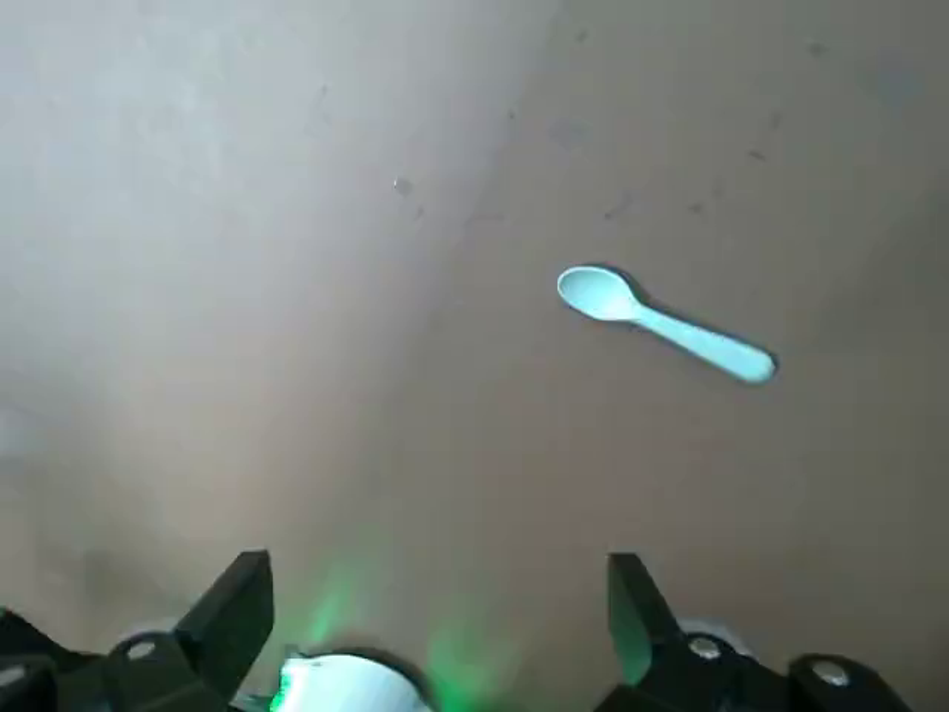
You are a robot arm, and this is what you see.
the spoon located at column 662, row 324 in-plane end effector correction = Right 134 millimeters, up 50 millimeters
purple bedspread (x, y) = Not visible
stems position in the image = Can't see any stems
